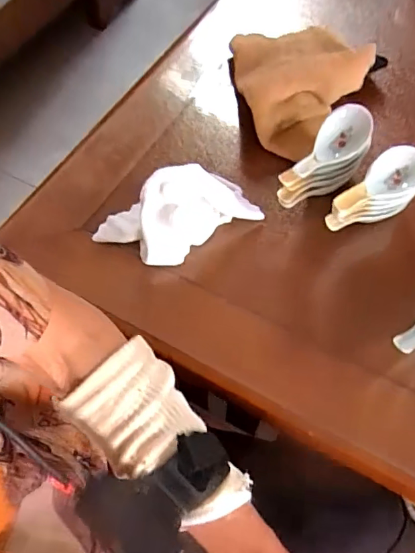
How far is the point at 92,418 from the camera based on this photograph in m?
0.292

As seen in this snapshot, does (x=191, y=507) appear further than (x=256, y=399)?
No

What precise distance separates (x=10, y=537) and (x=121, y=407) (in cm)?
13.0

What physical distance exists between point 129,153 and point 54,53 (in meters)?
1.291

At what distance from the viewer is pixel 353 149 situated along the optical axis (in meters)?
0.480

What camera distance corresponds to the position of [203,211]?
18.79 inches

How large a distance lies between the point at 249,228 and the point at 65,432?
0.883 feet

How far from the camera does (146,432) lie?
0.282 meters

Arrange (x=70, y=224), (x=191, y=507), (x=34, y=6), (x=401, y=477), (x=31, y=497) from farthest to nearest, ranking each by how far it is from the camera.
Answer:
(x=34, y=6) → (x=70, y=224) → (x=401, y=477) → (x=31, y=497) → (x=191, y=507)

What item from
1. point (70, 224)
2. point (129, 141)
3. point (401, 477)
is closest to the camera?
point (401, 477)

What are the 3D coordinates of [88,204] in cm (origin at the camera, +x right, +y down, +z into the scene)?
(-12.5, -7.1, 50.7)

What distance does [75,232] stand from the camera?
0.484 m

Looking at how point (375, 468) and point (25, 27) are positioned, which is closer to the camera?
point (375, 468)

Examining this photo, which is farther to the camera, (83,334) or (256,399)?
(256,399)

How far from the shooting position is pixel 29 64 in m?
1.645

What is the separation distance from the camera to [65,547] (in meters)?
0.331

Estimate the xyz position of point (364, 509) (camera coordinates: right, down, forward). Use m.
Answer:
(0.136, 0.202, 0.375)

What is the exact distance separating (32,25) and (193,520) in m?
1.663

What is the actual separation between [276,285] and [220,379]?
0.667ft

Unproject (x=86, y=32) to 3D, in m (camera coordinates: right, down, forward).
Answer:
(-0.384, -0.762, 1.630)

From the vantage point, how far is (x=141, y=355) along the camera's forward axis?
1.006 ft

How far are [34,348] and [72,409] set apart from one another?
0.052 metres

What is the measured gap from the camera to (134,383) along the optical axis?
0.289m
